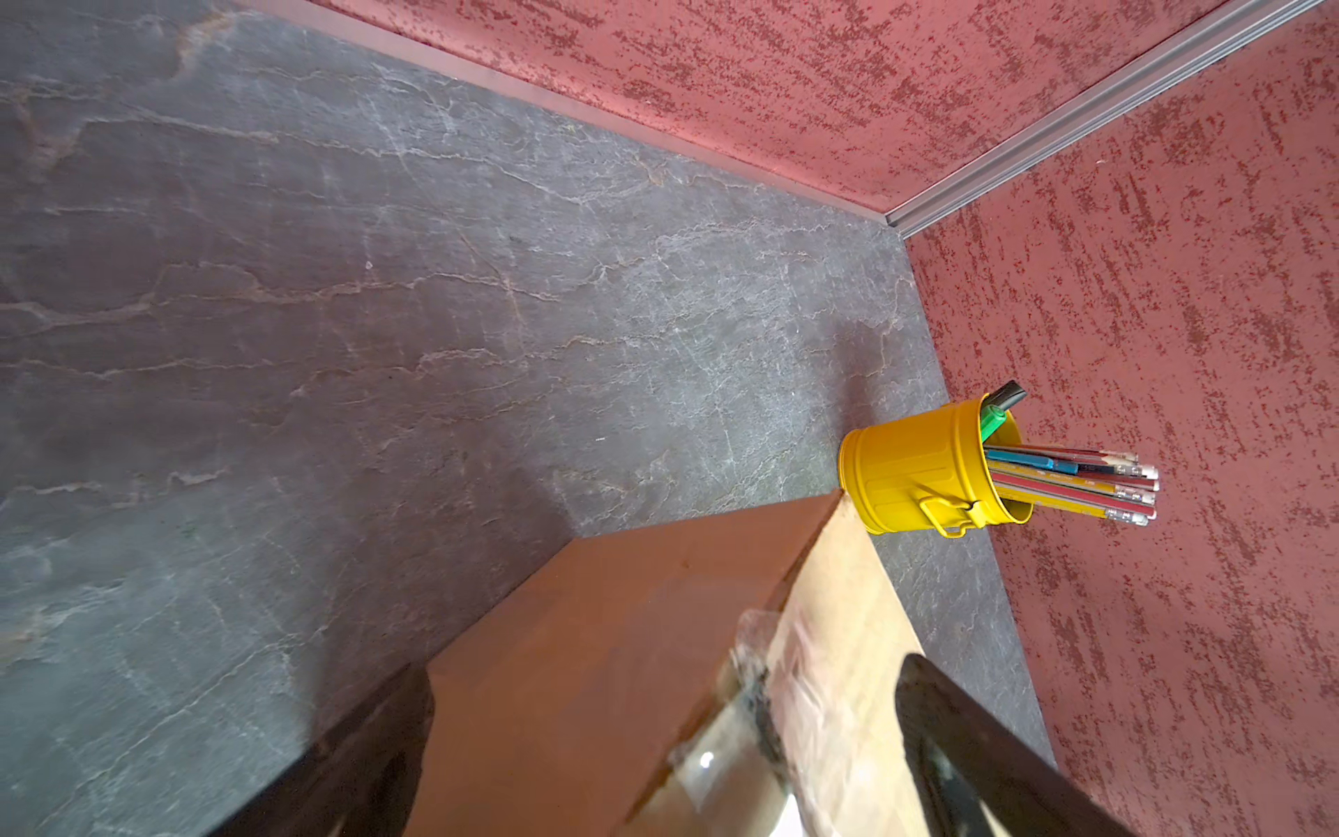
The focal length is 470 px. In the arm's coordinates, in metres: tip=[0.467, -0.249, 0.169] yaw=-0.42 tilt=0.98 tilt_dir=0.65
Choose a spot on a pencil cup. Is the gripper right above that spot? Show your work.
Pencil cup: at (913, 469)
Spot straight below the gripper: (458, 642)
Error right in the image ≈ 0.308 m
Error up in the image ≈ 0.104 m
Image right, in the arm's axes = (cos(yaw), sin(yaw)) = (cos(-0.42), sin(-0.42)) = (0.913, -0.408)
Image up, in the arm's axes = (-sin(yaw), cos(yaw)) = (0.408, 0.913)
Move = error right · image right + error up · image up = 0.308 · (0.913, -0.408) + 0.104 · (0.408, 0.913) = (0.324, -0.031) m
New position = tip + move = (0.467, -0.249) + (0.324, -0.031) = (0.791, -0.280) m
Distance to move = √(0.324² + (-0.031)²) = 0.325 m
Lined up (within 0.02 m)? 0.325 ≥ 0.02, so no
